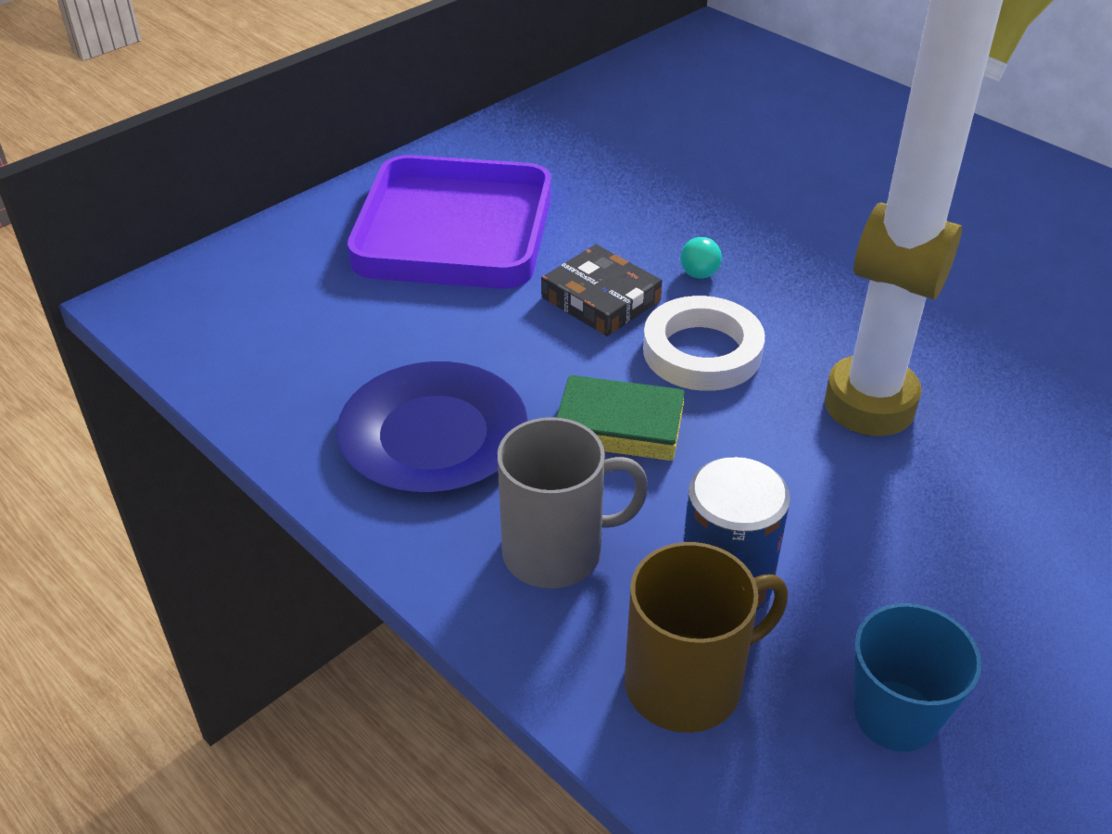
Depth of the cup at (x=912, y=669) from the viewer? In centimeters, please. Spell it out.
eighty-six centimetres

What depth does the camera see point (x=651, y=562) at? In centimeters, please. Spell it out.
eighty-three centimetres

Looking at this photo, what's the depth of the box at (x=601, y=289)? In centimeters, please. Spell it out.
one hundred eighteen centimetres

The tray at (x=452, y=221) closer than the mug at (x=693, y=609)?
no

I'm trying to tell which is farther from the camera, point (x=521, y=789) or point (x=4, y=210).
point (x=4, y=210)

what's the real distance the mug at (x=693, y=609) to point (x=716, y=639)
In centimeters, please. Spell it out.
eleven centimetres

